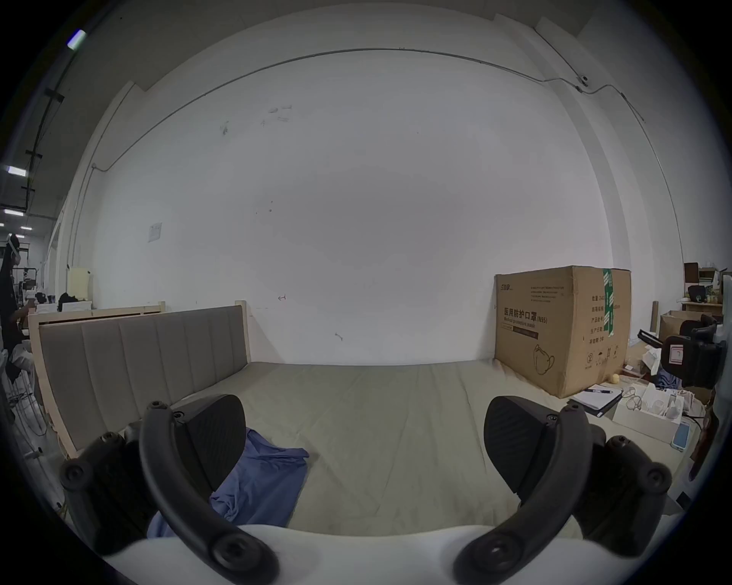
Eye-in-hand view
How far into the scene is the point at (401,124), counting from the camera (inches)? Digits only.
44.4
I want to know how far the point at (341,164) is from the point at (494,229). Measure in inches. Digits only.
39.1
What depth does the camera see the point at (291,201) at (inches)? Digits only.
44.3
